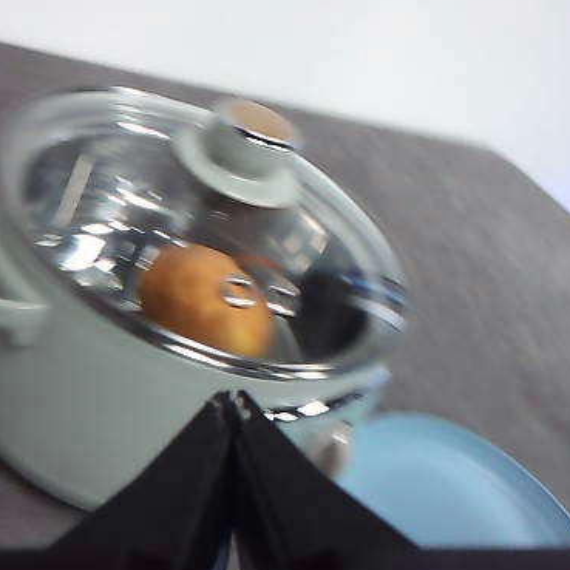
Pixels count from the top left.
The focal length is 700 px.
Query: To grab the steamer at (111,366), should the gripper move toward the right or left side of the image?
Result: left
Query: Suppose the robot is aiming for the orange-brown potato at (206,301) but is positioned above the steamer at (111,366) by mistake. To fix this, should it move left or right?
Result: right
